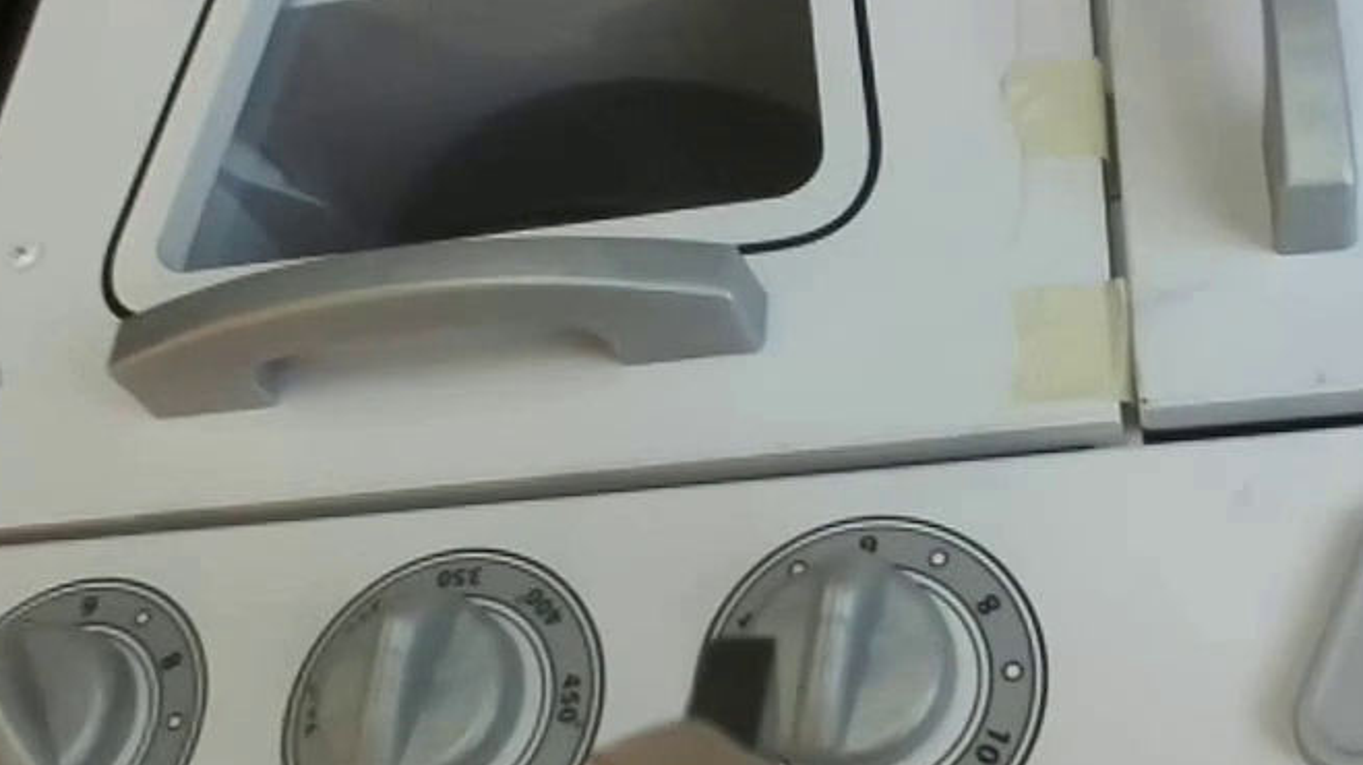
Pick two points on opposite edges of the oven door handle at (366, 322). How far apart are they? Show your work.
Physical span: about 12.0 cm
Edges: (110, 352), (757, 278)
Span in pixels = sqrt((757 - 110)^2 + (352 - 278)^2) = 651 px
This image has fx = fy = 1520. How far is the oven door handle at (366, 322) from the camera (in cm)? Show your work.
Distance = focal length * physical span / span in pixels = 1520 * 12.0 / 651 = 28.0 cm
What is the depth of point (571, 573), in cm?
25.8
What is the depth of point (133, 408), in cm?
29.2
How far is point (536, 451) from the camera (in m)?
0.269
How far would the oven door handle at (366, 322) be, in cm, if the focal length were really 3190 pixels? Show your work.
Distance = focal length * physical span / span in pixels = 3190 * 12.0 / 651 = 58.8 cm
